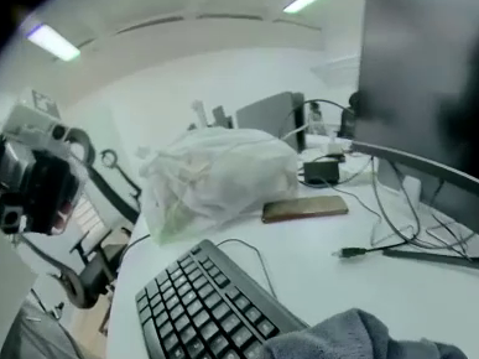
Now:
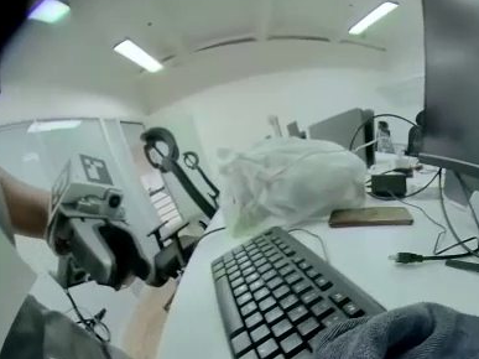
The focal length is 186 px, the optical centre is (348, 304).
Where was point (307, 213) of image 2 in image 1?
[237, 210]
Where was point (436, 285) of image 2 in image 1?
[376, 278]
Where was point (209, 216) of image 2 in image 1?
[132, 221]
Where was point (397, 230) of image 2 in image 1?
[333, 221]
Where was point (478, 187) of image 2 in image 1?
[410, 173]
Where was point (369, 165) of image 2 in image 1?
[300, 151]
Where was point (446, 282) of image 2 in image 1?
[385, 274]
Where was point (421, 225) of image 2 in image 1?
[356, 214]
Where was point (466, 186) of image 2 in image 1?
[398, 171]
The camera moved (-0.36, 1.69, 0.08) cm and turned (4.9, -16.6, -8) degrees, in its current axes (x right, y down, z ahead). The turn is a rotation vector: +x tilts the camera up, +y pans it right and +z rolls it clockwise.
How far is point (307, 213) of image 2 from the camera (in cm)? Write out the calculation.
Match in image 1: (237, 210)
Lens distortion: too large to triangulate
Estimated depth ≈ 33.4 cm
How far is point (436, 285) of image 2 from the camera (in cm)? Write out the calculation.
Match in image 1: (376, 278)
Lens distortion: small
Corrected for the turn = (376, 278) rotated by (-4.9, 16.6, 8) degrees = (437, 301)
Shift in y = 301 - 285 = 16 px
Pixels from centre = 301 - 304 = -3 px
Depth = (focal length · move down - pixels from centre · move ahead) / shift = (186 · 1.69 - (-3) · 0.08) / 16 = (314.34 - (-0.24)) / 16 = 314.58 / 16 = 19.7 cm
